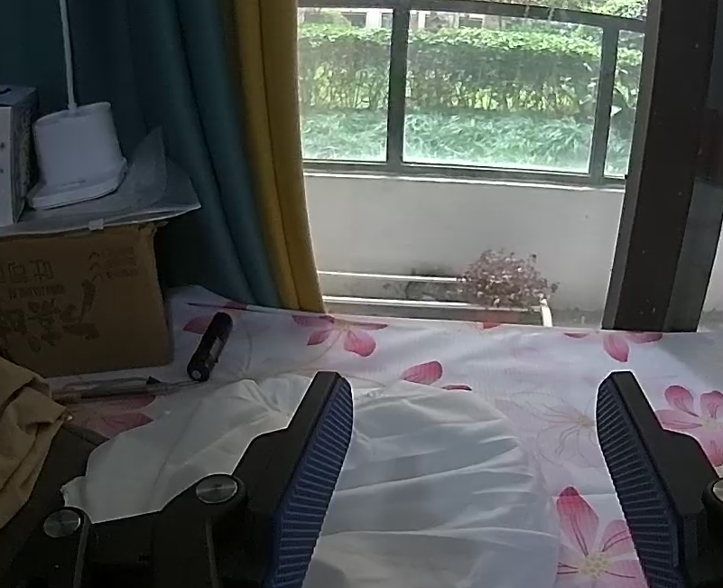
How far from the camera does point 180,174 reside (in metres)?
0.459

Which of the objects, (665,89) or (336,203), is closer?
(665,89)

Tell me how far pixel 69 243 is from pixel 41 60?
236mm

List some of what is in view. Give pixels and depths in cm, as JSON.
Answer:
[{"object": "garment", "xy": [419, 514], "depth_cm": 26.2}]

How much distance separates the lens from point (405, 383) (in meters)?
0.458

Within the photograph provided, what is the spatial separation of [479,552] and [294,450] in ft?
0.601

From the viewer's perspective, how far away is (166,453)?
0.282 m

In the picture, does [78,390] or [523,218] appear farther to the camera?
[523,218]

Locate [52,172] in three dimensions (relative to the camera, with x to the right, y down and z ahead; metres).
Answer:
(-0.317, -0.110, 0.491)

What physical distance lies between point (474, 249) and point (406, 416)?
5.331ft

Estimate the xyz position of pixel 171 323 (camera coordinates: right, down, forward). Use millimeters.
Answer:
(-188, 32, 526)

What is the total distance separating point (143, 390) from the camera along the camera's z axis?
42.9cm

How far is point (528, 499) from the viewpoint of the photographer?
0.265 m

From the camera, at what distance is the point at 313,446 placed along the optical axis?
0.327ft

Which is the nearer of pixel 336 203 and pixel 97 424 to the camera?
pixel 97 424

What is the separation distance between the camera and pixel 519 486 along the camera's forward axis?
270mm

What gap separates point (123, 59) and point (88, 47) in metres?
0.043

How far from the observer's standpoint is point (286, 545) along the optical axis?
0.080 meters
